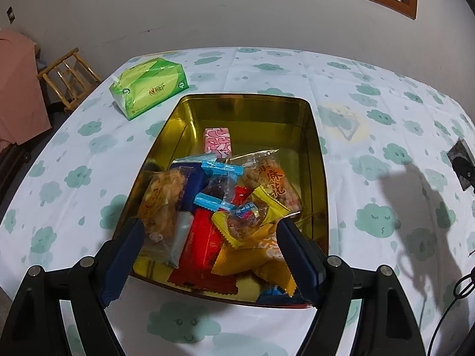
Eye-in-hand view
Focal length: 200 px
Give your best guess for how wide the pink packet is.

31 millimetres

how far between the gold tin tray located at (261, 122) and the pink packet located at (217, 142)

85 millimetres

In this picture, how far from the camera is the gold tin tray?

283 millimetres

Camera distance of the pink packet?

240 millimetres

